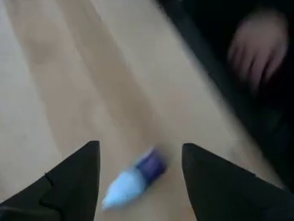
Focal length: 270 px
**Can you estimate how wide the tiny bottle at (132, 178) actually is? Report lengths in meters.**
0.018

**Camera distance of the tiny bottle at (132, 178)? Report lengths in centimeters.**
16.7

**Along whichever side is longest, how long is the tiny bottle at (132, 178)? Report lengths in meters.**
0.052

